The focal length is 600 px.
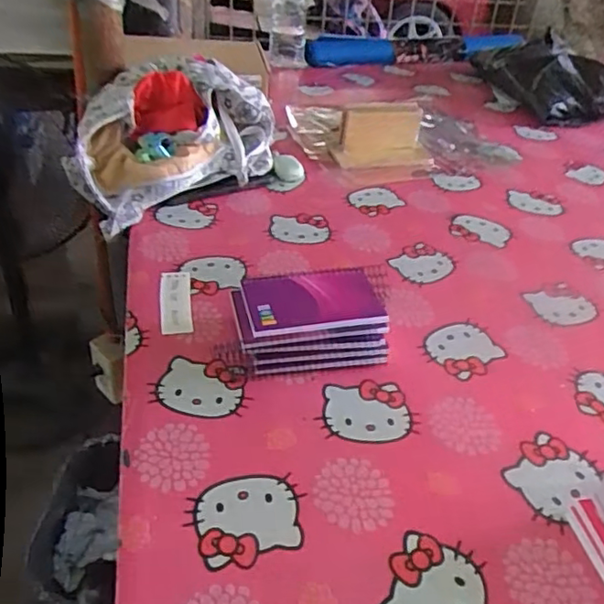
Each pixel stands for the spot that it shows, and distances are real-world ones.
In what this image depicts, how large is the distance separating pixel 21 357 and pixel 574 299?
1428 mm

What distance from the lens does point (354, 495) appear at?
0.482 m

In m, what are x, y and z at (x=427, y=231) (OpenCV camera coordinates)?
(0.168, -0.094, 0.810)

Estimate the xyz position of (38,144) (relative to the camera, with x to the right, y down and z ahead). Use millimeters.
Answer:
(-818, -491, 1880)

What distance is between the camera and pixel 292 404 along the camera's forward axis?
0.554m

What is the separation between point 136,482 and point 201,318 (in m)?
0.208

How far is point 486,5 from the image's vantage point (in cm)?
155.1

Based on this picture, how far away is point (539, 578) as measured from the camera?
436 millimetres

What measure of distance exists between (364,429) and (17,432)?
52.35 inches

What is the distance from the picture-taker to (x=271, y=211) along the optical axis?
82.9 cm

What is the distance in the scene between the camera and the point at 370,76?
1.338 meters

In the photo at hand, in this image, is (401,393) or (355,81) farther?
(355,81)

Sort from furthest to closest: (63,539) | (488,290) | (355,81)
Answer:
1. (355,81)
2. (63,539)
3. (488,290)

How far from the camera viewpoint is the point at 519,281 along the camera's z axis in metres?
0.744

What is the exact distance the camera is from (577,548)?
45.9 centimetres

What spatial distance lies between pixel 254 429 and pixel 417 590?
0.603 feet

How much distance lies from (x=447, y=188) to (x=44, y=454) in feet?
3.783

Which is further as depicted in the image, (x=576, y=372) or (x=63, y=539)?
(x=63, y=539)

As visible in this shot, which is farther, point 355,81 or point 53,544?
point 355,81

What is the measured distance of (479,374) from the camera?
0.602m

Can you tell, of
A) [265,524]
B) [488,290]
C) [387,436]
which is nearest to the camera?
[265,524]

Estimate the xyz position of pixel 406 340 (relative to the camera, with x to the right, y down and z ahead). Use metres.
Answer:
(0.110, 0.041, 0.637)

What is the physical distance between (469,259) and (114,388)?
2.444 ft
